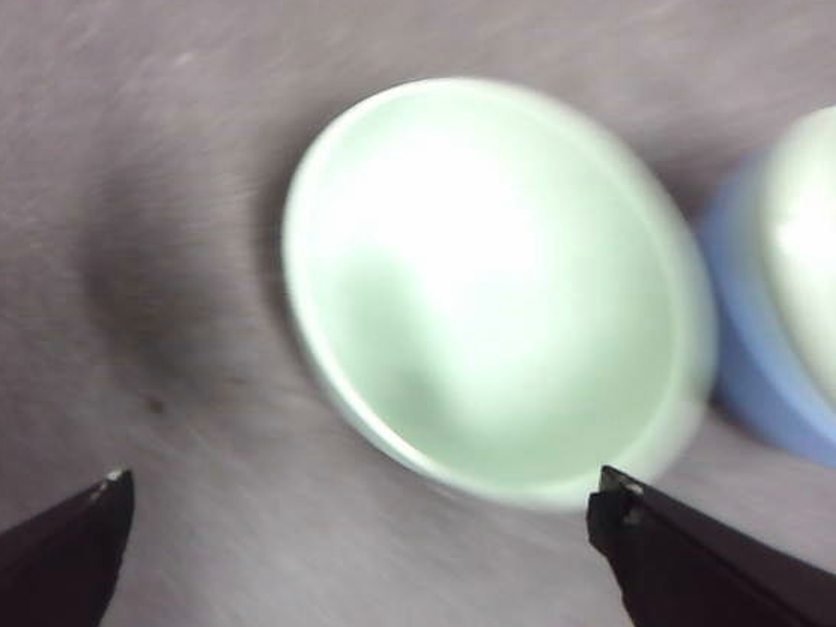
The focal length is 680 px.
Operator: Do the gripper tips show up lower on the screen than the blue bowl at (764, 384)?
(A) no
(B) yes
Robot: B
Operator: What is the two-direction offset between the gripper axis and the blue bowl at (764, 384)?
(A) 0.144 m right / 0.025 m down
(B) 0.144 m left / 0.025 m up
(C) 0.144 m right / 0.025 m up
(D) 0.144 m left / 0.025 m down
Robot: A
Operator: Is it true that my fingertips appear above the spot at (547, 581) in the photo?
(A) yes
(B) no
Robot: A
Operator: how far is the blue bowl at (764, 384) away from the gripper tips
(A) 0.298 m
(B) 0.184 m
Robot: B
